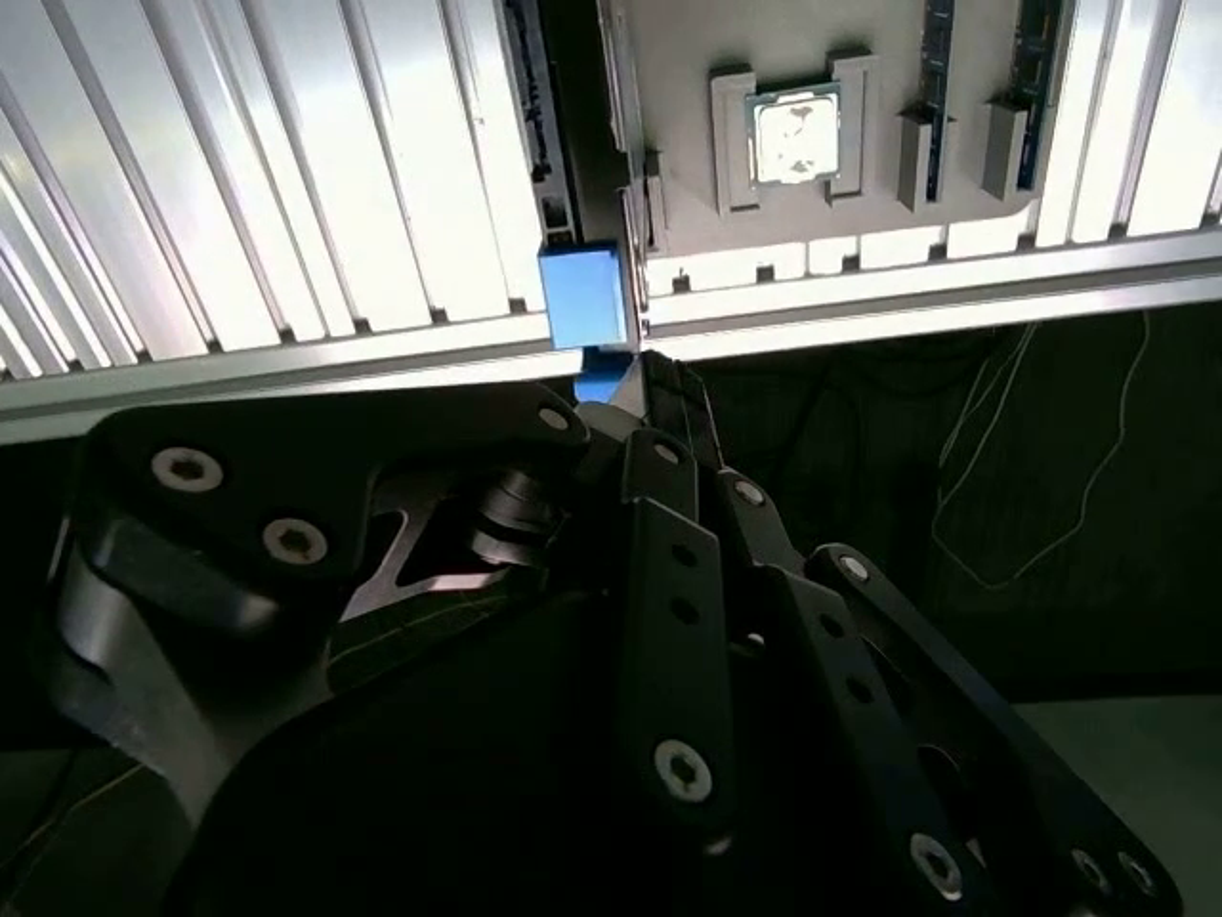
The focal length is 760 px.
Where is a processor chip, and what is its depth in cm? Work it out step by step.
Position in the image: (795, 125)
Opposite edges: (791, 89), (798, 183)
Apparent size = √((798 − 791)² + (183 − 89)²) = 94 px
Actual size ≈ 3.6 cm
Depth = focal length × actual size / apparent size = 760 × 3.6 / 94 = 29.1 cm
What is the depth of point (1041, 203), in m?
0.335
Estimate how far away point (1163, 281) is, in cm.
35.1
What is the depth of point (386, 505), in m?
0.094
